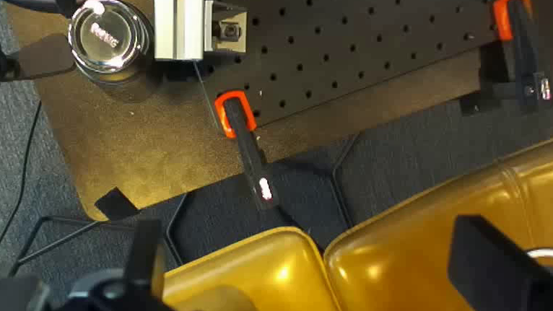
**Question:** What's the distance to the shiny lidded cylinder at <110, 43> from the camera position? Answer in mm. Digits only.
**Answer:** 417

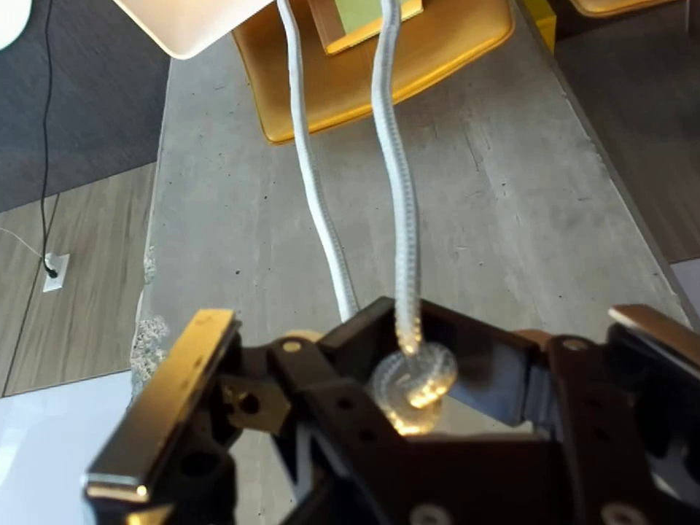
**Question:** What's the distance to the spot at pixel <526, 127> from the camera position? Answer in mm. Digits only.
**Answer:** 811

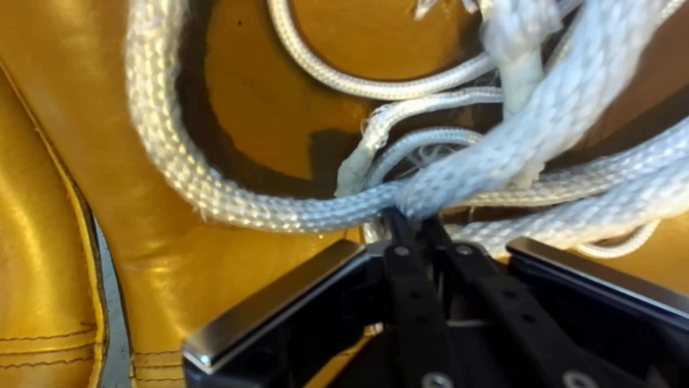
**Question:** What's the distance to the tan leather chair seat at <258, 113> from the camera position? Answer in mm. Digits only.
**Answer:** 145

